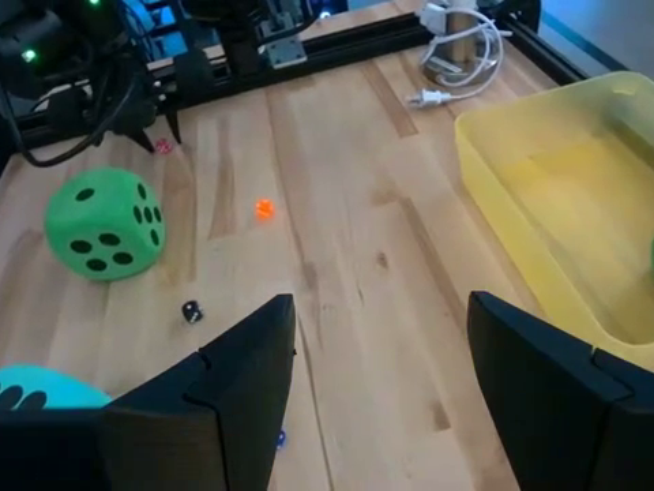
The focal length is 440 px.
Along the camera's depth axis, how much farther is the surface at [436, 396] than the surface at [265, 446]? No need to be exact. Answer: 9 inches.
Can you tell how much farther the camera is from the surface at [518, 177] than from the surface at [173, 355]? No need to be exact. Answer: 2 inches.
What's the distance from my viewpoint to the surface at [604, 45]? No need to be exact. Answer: 84 inches.
